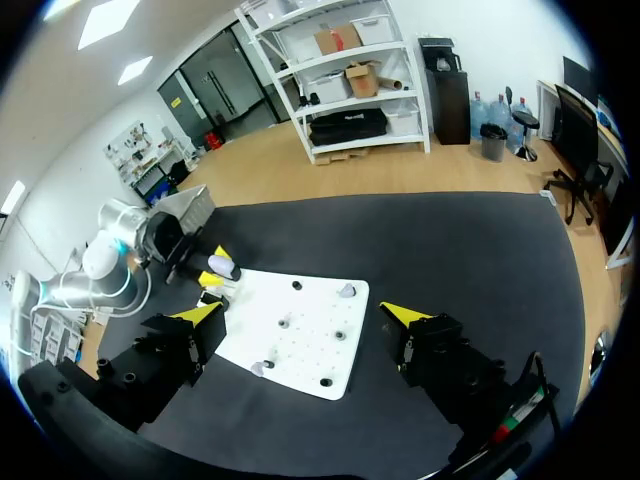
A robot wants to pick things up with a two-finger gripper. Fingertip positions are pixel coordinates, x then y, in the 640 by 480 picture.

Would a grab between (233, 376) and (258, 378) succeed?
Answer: No

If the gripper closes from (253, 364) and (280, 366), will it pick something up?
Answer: Yes

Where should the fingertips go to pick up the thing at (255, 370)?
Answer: [[264, 391], [268, 345]]

